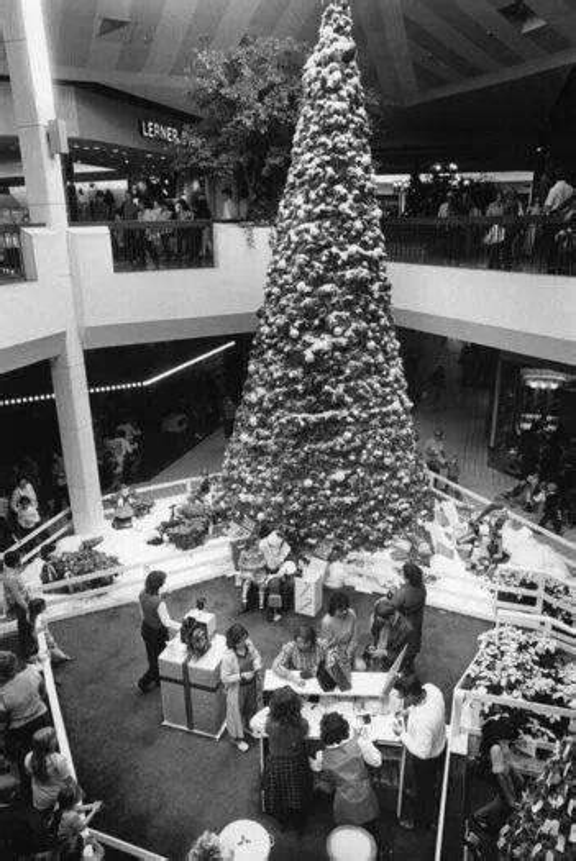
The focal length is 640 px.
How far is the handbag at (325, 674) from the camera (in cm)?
587.9
